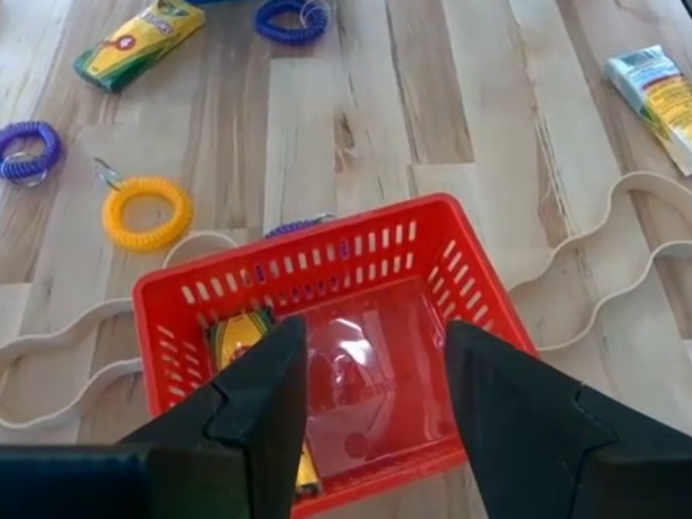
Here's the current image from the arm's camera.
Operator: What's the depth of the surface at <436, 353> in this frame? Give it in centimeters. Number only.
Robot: 26.2
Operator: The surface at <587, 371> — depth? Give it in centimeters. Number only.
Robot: 25.9
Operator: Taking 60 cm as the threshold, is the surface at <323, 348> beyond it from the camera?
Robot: No
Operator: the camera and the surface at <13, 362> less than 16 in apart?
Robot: Yes
